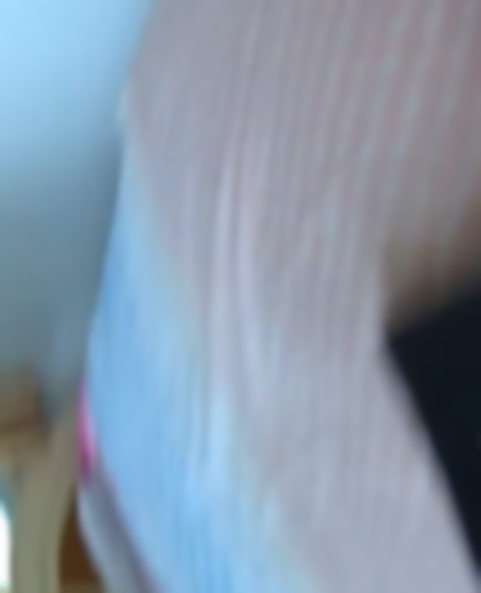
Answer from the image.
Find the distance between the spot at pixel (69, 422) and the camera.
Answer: 177.7 centimeters
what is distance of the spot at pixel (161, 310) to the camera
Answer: 55.9 centimeters
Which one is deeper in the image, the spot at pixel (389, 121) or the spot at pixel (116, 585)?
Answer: the spot at pixel (116, 585)
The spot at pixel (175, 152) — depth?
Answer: 43.5 centimeters
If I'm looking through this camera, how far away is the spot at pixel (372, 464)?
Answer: 27.8 centimeters
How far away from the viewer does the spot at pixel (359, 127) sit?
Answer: 23.6 centimeters
